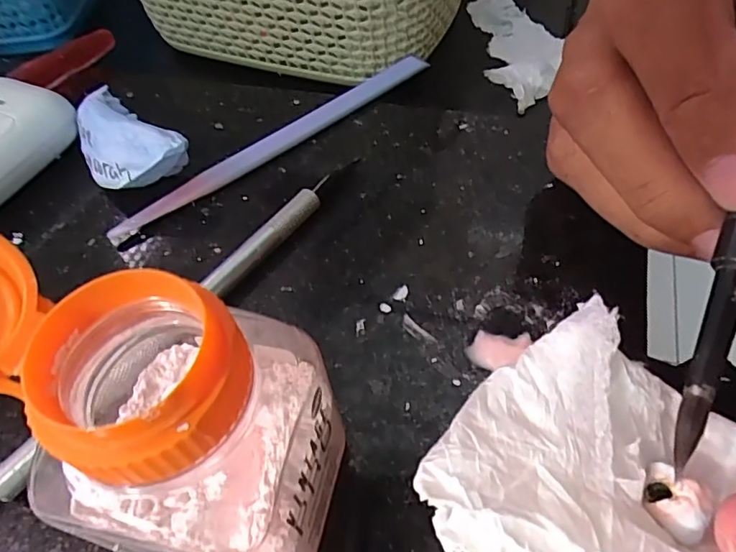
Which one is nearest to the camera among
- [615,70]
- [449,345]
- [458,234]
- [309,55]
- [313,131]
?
[615,70]

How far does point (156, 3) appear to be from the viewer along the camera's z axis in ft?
0.851

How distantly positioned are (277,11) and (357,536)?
0.678 ft

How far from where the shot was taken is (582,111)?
11.7 cm

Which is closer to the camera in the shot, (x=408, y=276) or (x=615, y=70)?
(x=615, y=70)

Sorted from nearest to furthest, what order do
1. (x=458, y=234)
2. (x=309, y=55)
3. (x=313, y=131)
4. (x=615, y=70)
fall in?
(x=615, y=70), (x=458, y=234), (x=313, y=131), (x=309, y=55)

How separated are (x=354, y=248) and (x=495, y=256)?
0.143 ft

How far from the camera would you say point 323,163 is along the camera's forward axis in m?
0.197

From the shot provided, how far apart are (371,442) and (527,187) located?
10.0 cm

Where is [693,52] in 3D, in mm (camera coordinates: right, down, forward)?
(59, -41, 98)

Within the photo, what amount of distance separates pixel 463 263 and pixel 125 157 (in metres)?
0.114

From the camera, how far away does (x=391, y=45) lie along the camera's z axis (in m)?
0.229

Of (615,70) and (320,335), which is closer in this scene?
(615,70)

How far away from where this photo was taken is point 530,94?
236 millimetres

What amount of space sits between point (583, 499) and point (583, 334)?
0.029m

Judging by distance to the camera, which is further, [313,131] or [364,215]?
[313,131]

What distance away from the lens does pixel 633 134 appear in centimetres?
11.2

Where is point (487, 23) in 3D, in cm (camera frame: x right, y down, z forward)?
(6.2, -13.0, 27.7)

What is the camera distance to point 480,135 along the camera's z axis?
198mm

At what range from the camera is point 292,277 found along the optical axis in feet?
0.544

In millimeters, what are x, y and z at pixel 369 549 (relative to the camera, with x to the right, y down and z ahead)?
(0, 60, 118)

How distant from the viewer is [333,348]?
14.9 cm

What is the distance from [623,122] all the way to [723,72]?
0.020 metres
